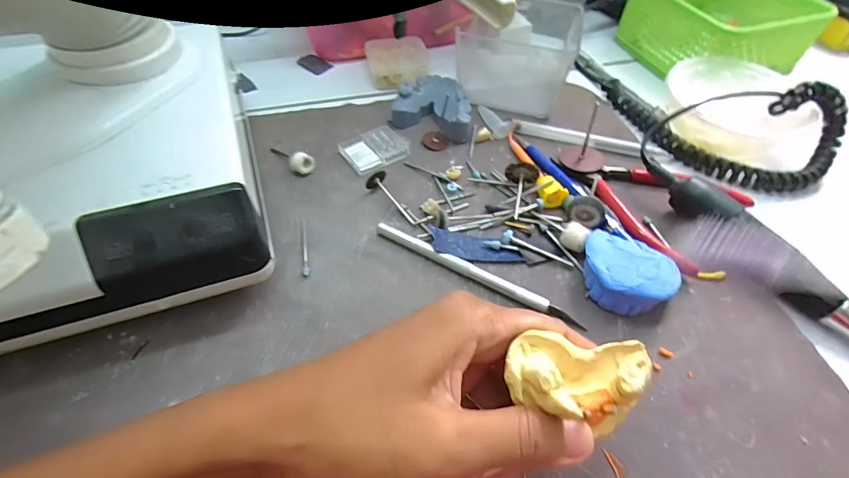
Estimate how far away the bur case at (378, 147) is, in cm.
32.6
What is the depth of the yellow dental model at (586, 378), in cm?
16.3
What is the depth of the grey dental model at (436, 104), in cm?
34.7
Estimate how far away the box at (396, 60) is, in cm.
39.2
